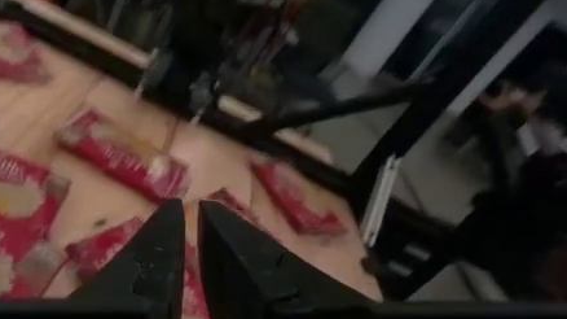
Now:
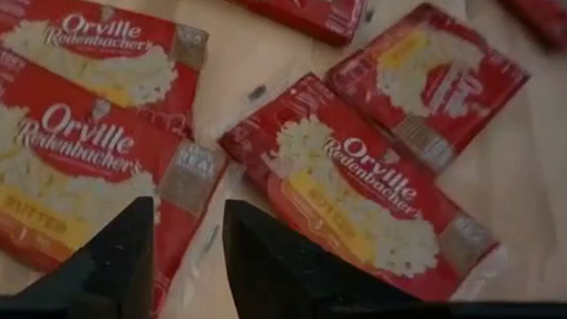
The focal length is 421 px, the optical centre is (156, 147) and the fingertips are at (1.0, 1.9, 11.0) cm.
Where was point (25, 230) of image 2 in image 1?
out of view
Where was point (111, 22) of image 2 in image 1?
[4, 161]
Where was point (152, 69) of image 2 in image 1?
[27, 194]
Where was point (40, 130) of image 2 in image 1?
out of view
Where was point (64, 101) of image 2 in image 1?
out of view
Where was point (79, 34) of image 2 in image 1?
out of view
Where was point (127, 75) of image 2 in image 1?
[8, 195]
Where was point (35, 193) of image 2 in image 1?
out of view
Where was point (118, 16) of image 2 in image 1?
[9, 158]
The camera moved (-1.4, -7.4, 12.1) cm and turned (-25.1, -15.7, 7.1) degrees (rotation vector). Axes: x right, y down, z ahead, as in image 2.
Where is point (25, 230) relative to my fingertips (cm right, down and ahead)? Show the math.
Same point in image 1: out of view, so can't triangulate
Estimated depth ≈ 21.7 cm
Right of the camera = (x − centre x) × depth / focal length = (25 − 156) × 21.7 / 421 = -6.8 cm
Down from the camera = (y − centre y) × depth / focal length = (230 − 147) × 21.7 / 421 = 4.3 cm
Offset = (right, down, depth) − fingertips = (-6.8, 4.3, 21.7) − (1.0, 1.9, 11.0) = (-7.8, 2.4, 10.7) cm
Between the fingers? no
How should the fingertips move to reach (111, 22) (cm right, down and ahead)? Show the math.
Same point in image 1: (4, 161)
Lens distortion: small
Corrected for the turn = (4, 161) rotated by (25.1, 15.7, -7.1) degrees = (111, -16)
Shift in y = -16 − 22 = -38 px
Pixels from centre = -16 − 147 = -163 px
Depth = (focal length × move down − pixels from centre × move ahead) / shift = (421 × (-7.4) − (-163) × 12.1) / (-38) = (-3115.4 − (-1972.3)) / (-38) = -1143.1 / (-38) = 30.1 cm
Right of the camera = (x − centre x) × depth / focal length = (111 − 156) × 30.1 / 421 = -3.2 cm
Down from the camera = (y − centre y) × depth / focal length = (22 − 147) × 30.1 / 421 = -8.9 cm
Offset = (right, down, depth) − fingertips = (-3.2, -8.9, 30.1) − (1.0, 1.9, 11.0) = (-4.2, -10.8, 19.1) cm
Between the fingers? no
